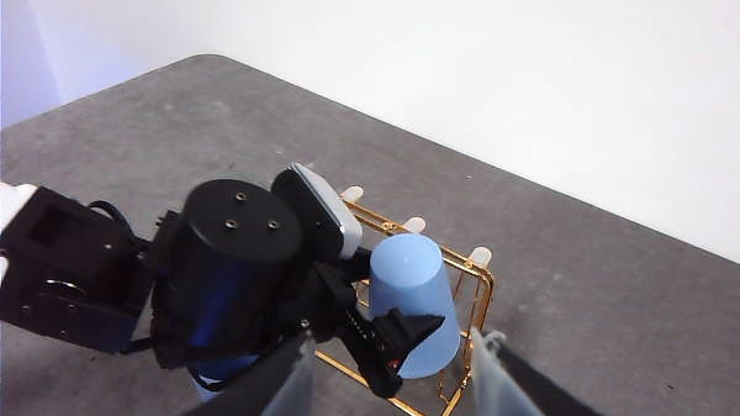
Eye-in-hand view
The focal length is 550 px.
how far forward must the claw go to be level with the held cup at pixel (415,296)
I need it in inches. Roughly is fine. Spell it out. seven inches
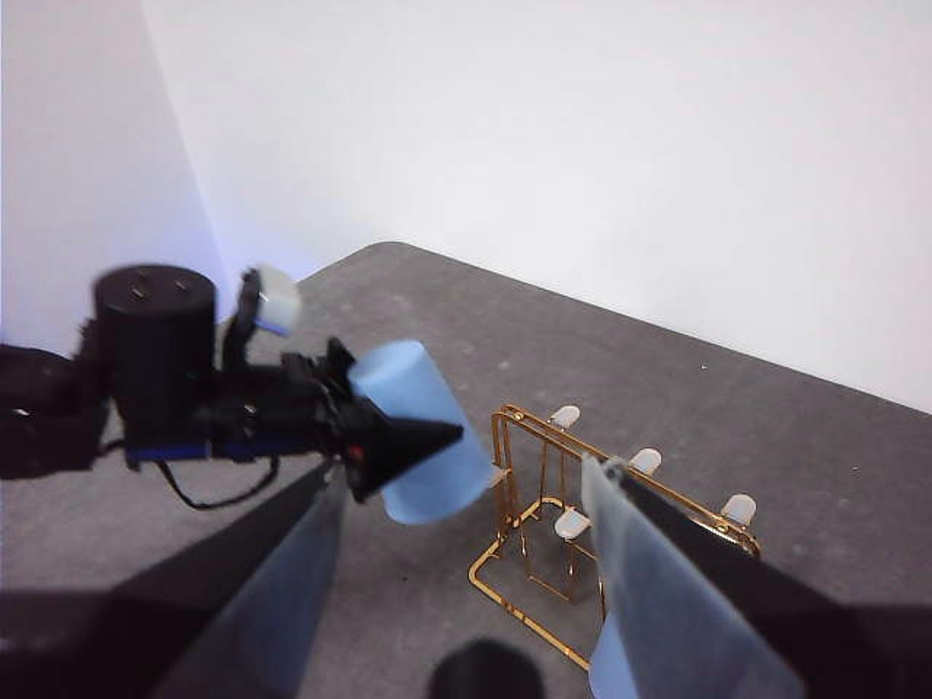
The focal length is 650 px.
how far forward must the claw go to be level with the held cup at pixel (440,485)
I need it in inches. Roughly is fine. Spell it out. eleven inches
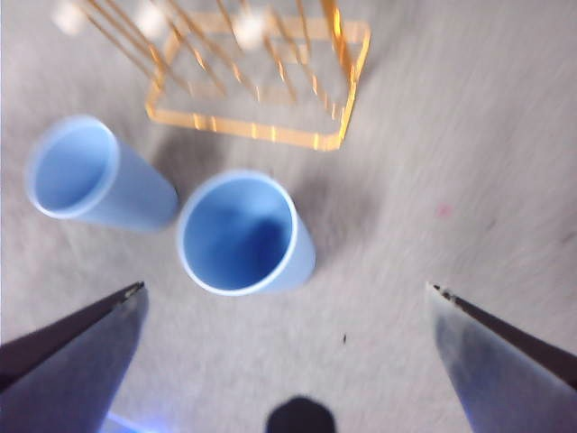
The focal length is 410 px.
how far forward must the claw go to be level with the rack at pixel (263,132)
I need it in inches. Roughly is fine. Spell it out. eleven inches
